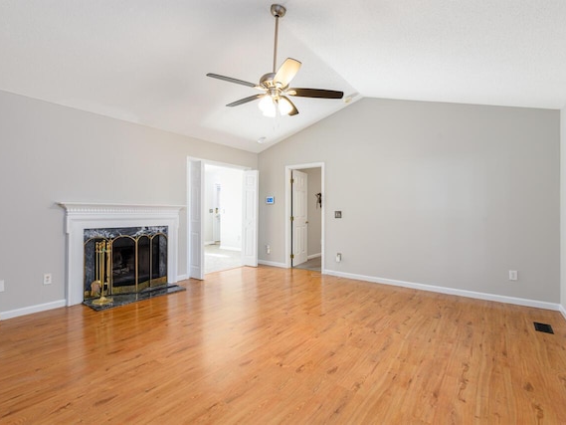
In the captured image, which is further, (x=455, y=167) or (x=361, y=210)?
(x=361, y=210)

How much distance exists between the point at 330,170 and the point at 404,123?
1505 mm

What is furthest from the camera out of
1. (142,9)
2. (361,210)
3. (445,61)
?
(361,210)

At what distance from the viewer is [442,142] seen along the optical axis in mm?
4678

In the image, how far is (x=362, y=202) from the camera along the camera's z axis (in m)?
5.43

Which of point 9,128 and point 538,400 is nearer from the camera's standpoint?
point 538,400

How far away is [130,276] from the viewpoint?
14.6 feet

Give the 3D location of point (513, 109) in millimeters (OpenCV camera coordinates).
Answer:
(3145, -1400, 4157)

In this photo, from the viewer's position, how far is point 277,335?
301 centimetres

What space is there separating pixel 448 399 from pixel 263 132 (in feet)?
16.3

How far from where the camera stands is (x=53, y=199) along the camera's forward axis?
3.62m

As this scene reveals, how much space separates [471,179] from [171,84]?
4.42m

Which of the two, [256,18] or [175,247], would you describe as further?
[175,247]

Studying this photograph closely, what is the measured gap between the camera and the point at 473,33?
101 inches

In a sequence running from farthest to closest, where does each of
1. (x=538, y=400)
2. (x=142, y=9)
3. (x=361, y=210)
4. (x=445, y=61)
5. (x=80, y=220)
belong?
(x=361, y=210)
(x=80, y=220)
(x=445, y=61)
(x=142, y=9)
(x=538, y=400)

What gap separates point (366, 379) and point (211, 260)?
5.54 m

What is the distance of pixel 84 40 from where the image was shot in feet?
9.13

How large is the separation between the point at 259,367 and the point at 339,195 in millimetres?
3864

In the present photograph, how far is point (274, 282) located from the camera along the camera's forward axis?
17.1ft

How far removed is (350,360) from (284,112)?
2.52m

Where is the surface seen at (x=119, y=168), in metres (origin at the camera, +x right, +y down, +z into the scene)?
(-2.43, -0.65, 4.29)

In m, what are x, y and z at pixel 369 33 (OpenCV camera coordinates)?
(0.86, -1.79, 2.99)

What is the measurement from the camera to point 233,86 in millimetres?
4102
